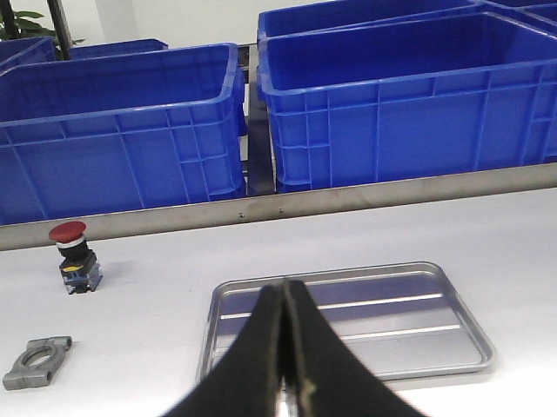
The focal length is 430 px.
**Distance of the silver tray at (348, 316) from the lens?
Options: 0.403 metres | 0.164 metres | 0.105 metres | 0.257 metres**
0.403 metres

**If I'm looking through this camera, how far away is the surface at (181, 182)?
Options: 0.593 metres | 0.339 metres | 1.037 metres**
0.593 metres

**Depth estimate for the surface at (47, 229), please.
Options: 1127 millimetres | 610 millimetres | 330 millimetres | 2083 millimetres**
610 millimetres

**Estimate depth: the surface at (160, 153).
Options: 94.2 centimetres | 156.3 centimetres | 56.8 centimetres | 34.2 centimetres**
56.8 centimetres

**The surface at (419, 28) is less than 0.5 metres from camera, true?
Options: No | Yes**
No

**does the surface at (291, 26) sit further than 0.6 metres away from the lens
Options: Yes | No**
Yes

